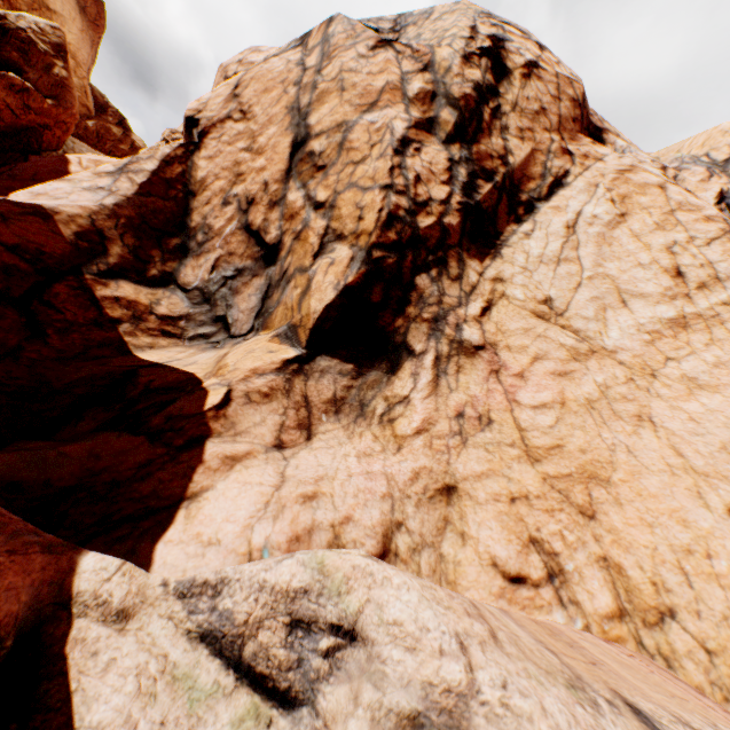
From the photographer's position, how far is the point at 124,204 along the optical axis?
1381cm

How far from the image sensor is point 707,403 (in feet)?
32.0

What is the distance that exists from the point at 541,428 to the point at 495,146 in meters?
10.7

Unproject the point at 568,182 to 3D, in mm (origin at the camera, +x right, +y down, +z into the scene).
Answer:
(7878, -7046, 14174)

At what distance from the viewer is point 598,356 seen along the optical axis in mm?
11107

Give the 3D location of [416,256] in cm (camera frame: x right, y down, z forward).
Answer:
(163, -346, 1164)

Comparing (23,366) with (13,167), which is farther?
(13,167)

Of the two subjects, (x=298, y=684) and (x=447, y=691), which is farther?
(x=298, y=684)

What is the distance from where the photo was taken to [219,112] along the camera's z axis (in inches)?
645

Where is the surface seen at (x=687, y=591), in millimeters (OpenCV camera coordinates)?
(6436, 4534, 7353)

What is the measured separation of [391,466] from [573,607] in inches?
177

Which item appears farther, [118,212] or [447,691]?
[118,212]

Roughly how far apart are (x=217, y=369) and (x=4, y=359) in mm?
5111

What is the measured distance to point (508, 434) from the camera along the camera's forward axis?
946cm

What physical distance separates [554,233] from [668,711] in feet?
42.3

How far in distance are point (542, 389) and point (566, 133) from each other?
11.9 metres

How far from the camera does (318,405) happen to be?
34.1 feet

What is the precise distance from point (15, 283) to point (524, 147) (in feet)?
57.0

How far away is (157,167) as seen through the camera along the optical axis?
15.0m

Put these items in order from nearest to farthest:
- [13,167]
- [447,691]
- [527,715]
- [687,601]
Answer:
[527,715]
[447,691]
[687,601]
[13,167]

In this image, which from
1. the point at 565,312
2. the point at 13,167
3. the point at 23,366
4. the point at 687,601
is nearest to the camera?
the point at 687,601

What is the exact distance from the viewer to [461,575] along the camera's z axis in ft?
25.0

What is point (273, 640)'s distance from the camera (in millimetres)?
4606
